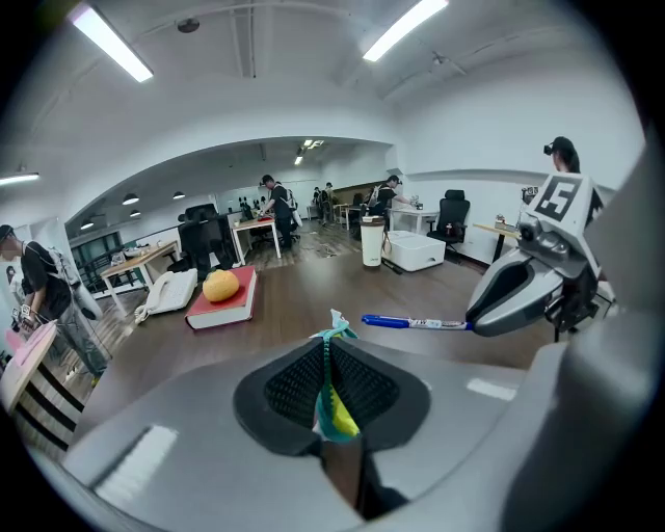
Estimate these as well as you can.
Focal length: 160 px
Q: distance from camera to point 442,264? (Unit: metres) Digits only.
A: 0.56
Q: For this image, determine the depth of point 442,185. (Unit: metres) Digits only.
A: 2.27
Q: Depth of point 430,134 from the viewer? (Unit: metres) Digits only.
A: 2.00
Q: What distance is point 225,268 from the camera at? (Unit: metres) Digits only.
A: 1.60
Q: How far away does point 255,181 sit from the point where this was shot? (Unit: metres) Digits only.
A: 4.87
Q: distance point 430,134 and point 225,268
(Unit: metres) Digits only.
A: 3.82
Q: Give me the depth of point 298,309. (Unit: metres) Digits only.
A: 0.40
